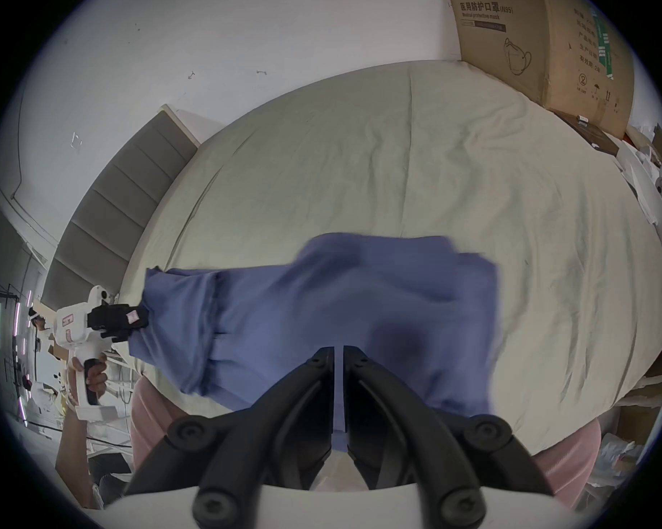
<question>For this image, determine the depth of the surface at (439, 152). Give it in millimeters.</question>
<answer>Somewhere near 232 millimeters.</answer>
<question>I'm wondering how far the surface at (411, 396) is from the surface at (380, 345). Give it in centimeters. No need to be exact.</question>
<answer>roughly 9 centimeters</answer>
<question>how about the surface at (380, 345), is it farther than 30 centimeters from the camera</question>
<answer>No</answer>
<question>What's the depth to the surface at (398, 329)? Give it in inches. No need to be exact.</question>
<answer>Depth: 6 inches.</answer>
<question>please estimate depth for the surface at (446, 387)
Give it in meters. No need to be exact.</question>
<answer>I'd say 0.12 meters.</answer>
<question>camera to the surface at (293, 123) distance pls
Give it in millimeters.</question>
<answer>About 451 millimeters.</answer>
